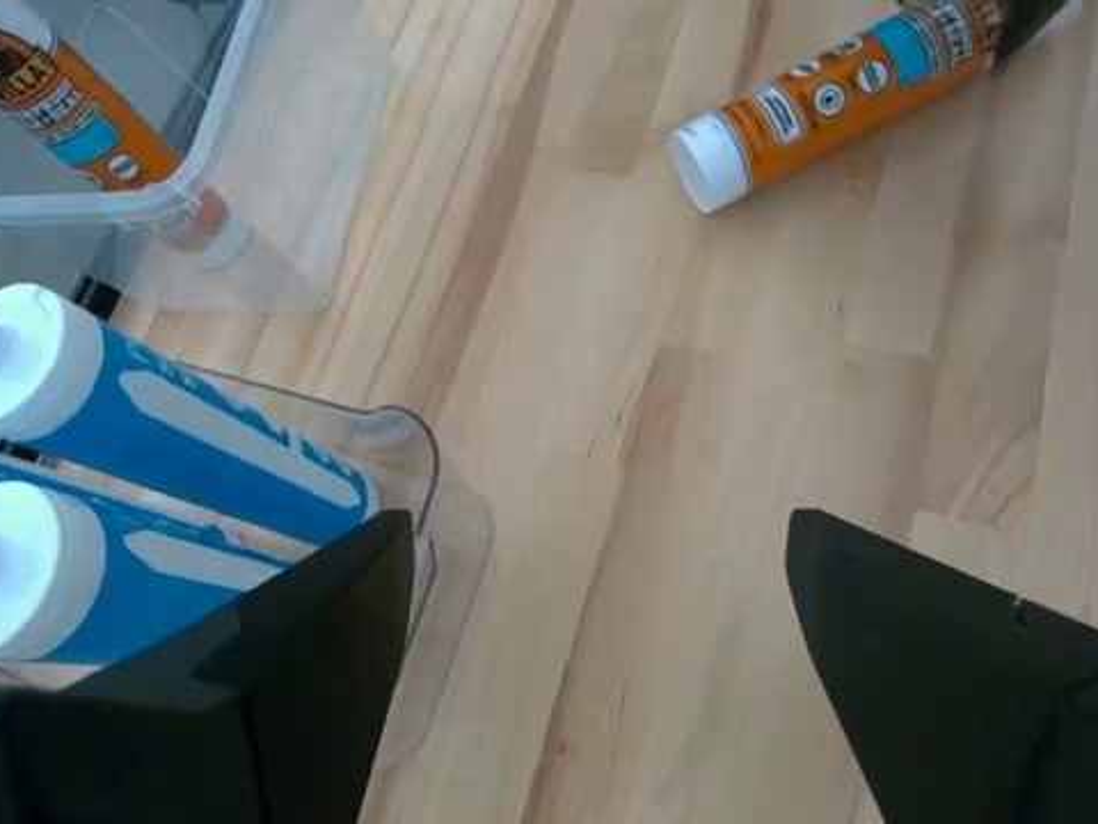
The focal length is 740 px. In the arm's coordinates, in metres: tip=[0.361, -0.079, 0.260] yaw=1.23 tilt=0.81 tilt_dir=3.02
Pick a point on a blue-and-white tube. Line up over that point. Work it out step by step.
Blue-and-white tube: at (62, 580)
Spot straight below the gripper: (689, 693)
Error right in the image ≈ -0.154 m
Error up in the image ≈ 0.014 m
Image right, in the arm's axes = (cos(yaw), sin(yaw)) = (cos(1.23), sin(1.23)) = (0.334, 0.942)
Image up, in the arm's axes = (-sin(yaw), cos(yaw)) = (-0.942, 0.334)
Move = error right × image right + error up × image up = -0.154 × (0.334, 0.942) + 0.014 × (-0.942, 0.334) = (-0.065, -0.140) m
New position = tip + move = (0.361, -0.079) + (-0.065, -0.140) = (0.296, -0.219) m
Distance to move = √((-0.065)² + (-0.140)²) = 0.154 m
Lined up to begin with (within 0.02 m)? 0.154 ≥ 0.02, so no
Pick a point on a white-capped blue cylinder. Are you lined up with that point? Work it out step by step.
White-capped blue cylinder: at (46, 378)
Spot straight below the gripper: (689, 693)
Error right in the image ≈ -0.170 m
Error up in the image ≈ 0.072 m
Image right, in the arm's axes = (cos(yaw), sin(yaw)) = (cos(1.23), sin(1.23)) = (0.334, 0.942)
Image up, in the arm's axes = (-sin(yaw), cos(yaw)) = (-0.942, 0.334)
Move = error right × image right + error up × image up = -0.170 × (0.334, 0.942) + 0.072 × (-0.942, 0.334) = (-0.125, -0.136) m
New position = tip + move = (0.361, -0.079) + (-0.125, -0.136) = (0.236, -0.215) m
Distance to move = √((-0.125)² + (-0.136)²) = 0.185 m
Lined up (within 0.02 m)? 0.185 ≥ 0.02, so no
